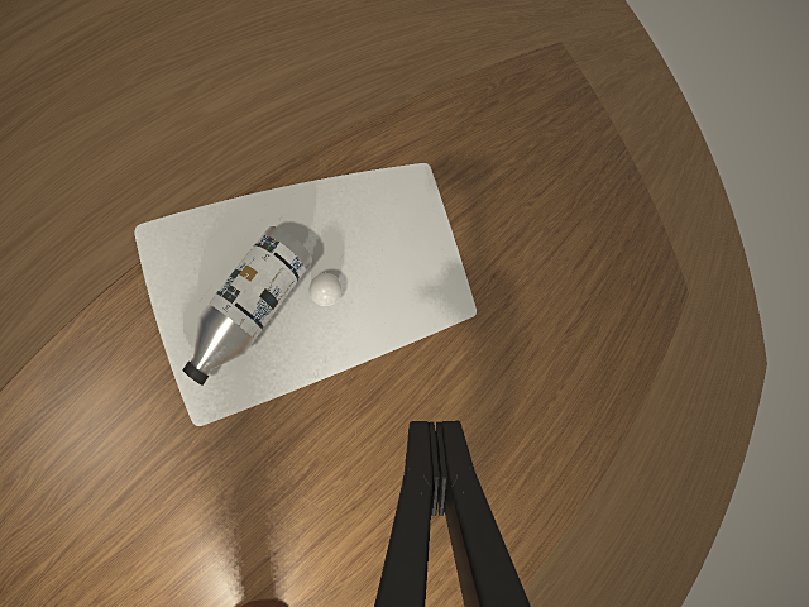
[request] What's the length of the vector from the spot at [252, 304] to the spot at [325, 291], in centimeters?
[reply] 10.0 centimeters
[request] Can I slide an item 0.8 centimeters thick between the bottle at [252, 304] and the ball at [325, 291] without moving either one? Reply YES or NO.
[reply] YES
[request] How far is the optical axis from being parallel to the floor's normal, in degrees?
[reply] 28 deg
